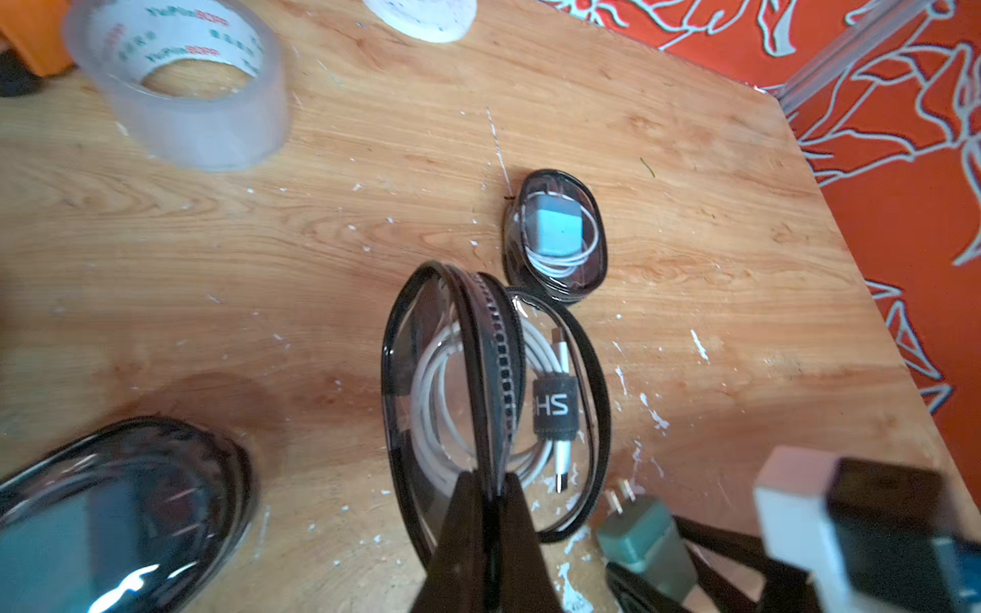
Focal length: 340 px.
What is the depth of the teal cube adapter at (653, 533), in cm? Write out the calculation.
Physical span ≈ 4.1 cm
Endpoints: (630, 570), (668, 510)
Apparent span = √((668 − 630)² + (570 − 510)²) = 71 px
Distance = focal length × physical span ÷ apparent span = 340 × 4.1 ÷ 71 = 19.6 cm
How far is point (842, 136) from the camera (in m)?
0.59
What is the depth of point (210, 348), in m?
0.18
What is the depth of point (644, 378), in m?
0.28
